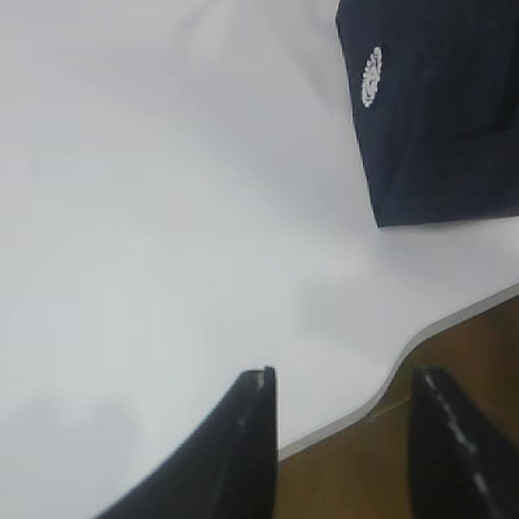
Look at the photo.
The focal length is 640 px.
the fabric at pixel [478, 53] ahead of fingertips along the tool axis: 21 cm
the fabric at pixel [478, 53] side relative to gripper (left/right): right
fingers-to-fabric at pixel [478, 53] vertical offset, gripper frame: up by 5 cm
